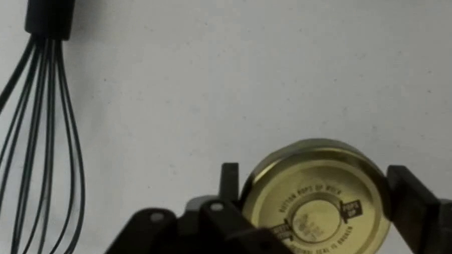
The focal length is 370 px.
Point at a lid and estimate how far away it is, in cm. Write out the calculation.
Pixel: (316, 210)
Endpoints: (265, 158), (383, 242)
Span in pixels = √((383 - 265)² + (242 - 158)²) = 145 px
True span ≈ 6.5 cm
Distance from the camera = focal length × true span / span in pixels = 370 × 6.5 / 145 = 16.6 cm
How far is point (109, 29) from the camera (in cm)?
21.5
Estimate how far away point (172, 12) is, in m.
0.212
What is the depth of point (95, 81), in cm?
22.0
